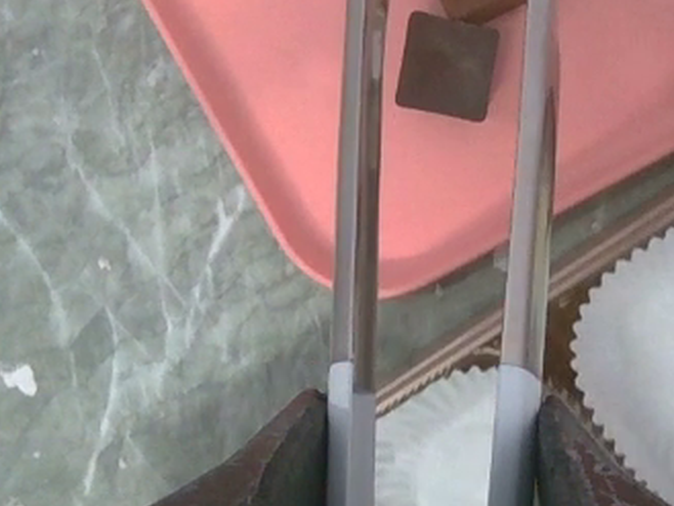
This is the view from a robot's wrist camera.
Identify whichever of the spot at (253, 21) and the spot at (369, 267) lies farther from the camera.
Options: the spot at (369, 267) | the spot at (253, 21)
the spot at (253, 21)
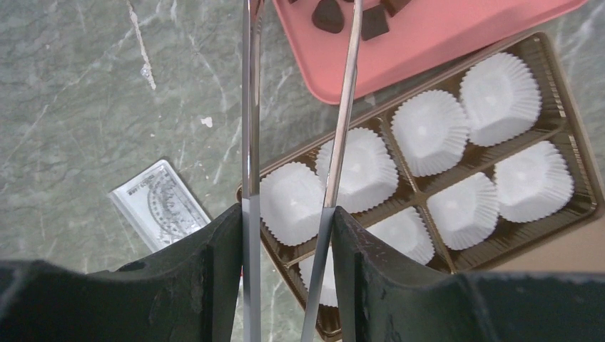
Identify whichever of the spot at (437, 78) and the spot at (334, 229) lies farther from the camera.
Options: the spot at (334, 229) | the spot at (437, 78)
the spot at (437, 78)
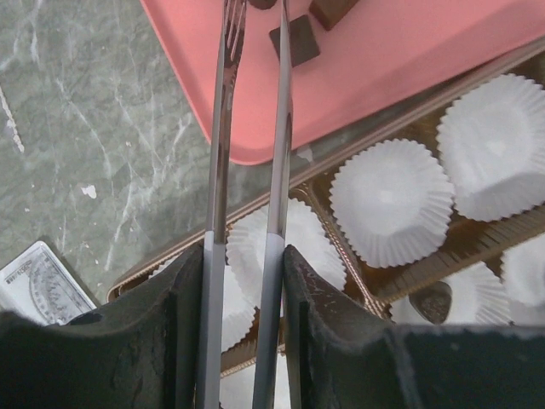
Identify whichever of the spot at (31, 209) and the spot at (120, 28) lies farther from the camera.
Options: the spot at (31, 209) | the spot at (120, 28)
the spot at (31, 209)
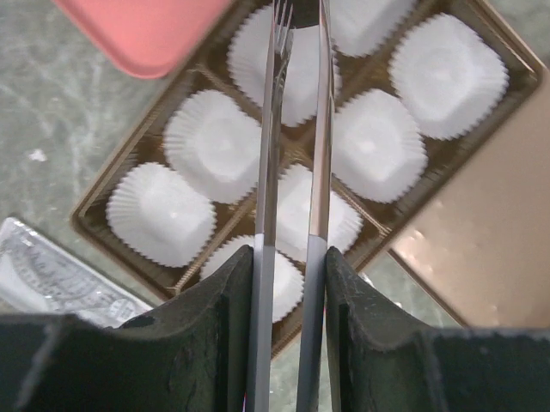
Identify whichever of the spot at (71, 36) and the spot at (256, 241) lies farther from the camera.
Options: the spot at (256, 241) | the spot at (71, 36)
the spot at (71, 36)
